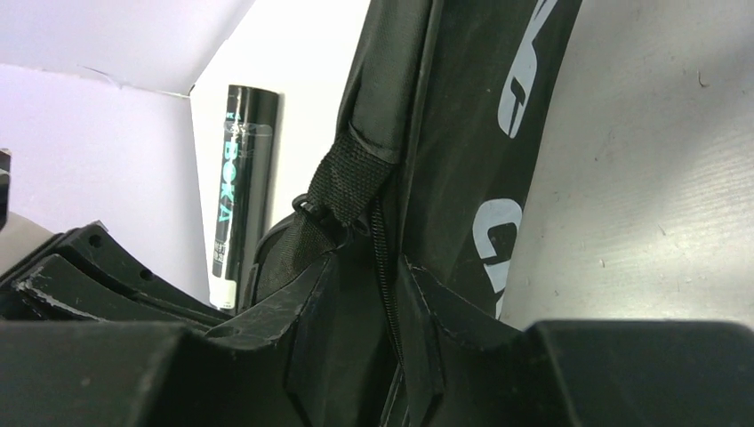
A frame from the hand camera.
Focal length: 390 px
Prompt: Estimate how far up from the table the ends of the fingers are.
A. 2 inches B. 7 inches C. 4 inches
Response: B.

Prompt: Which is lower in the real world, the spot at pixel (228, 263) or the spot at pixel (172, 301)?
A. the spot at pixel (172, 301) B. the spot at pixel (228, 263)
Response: B.

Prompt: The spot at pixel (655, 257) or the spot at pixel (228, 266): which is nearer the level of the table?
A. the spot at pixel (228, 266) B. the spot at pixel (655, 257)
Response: B.

